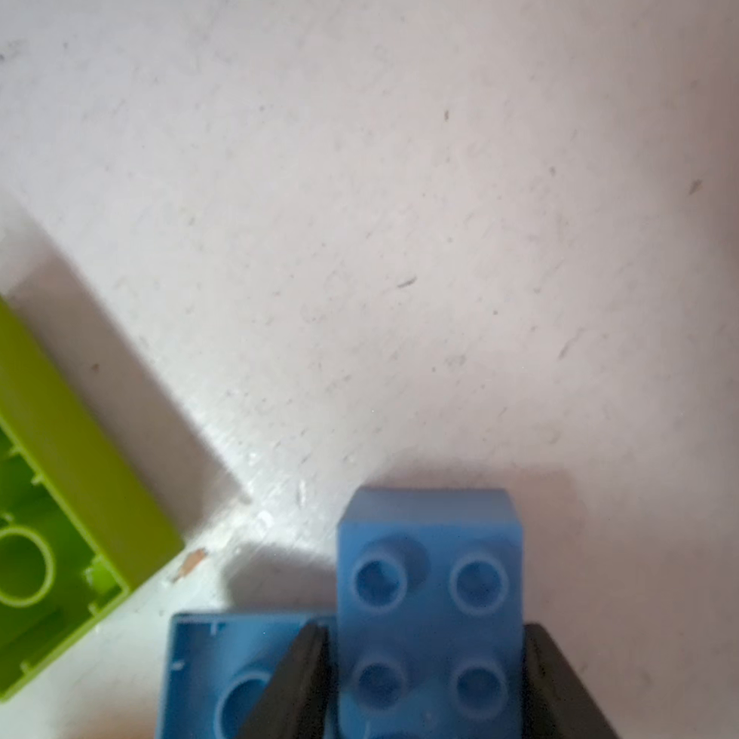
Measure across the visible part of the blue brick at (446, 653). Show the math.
Real size ≈ 3.0 cm
Edge pixels: (338, 653), (522, 654)
Apparent size = √((522 − 338)² + (654 − 653)²) = 184 px
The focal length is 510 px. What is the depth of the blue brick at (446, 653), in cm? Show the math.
Distance = focal length × real size ÷ apparent size = 510 × 3.0 ÷ 184 = 8.3 cm
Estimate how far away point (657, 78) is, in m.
0.10
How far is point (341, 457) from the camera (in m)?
0.10
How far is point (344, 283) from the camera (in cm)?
10.3
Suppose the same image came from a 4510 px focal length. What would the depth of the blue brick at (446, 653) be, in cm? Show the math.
Distance = focal length × real size ÷ apparent size = 4510 × 3.0 ÷ 184 = 73.5 cm
